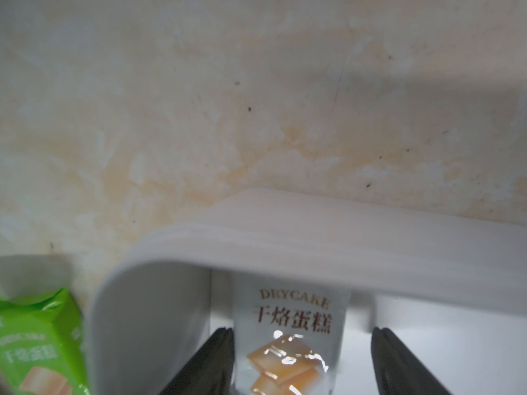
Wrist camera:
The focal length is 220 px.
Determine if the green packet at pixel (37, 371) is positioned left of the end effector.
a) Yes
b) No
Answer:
a
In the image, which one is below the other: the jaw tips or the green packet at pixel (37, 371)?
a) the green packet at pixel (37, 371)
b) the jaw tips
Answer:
a
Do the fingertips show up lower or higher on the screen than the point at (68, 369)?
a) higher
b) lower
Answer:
a
